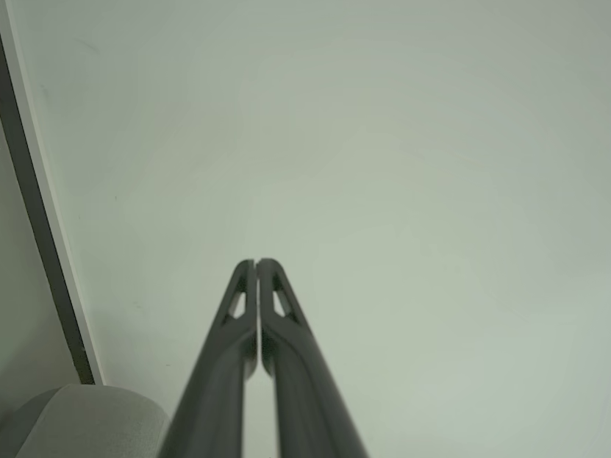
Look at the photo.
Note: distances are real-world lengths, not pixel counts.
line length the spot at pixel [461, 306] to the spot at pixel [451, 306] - 23 millimetres
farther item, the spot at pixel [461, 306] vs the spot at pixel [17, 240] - the spot at pixel [461, 306]
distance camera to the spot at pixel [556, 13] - 641 millimetres
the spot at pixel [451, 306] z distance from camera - 904 millimetres
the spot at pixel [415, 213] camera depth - 787 millimetres
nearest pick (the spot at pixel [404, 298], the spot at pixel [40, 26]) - the spot at pixel [40, 26]
